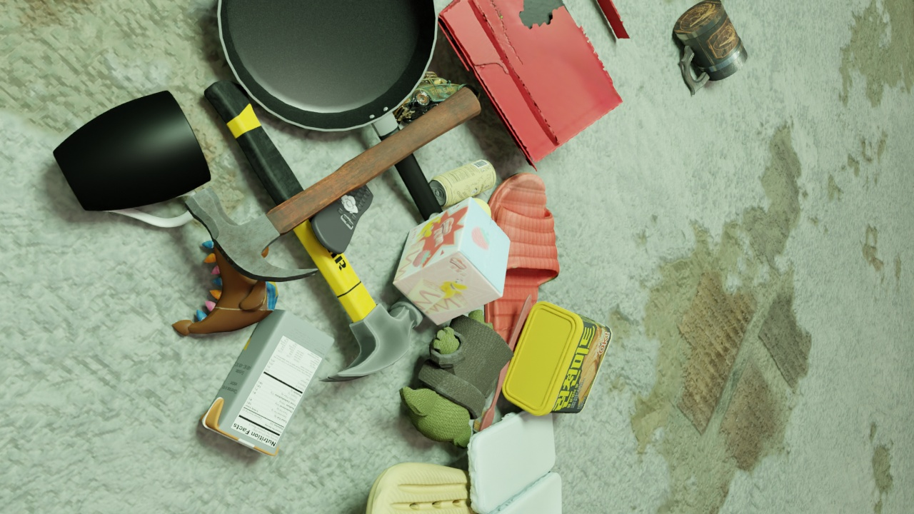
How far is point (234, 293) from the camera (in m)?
0.577
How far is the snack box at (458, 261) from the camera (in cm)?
72.0
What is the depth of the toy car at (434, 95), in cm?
75.4
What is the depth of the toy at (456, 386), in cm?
74.7
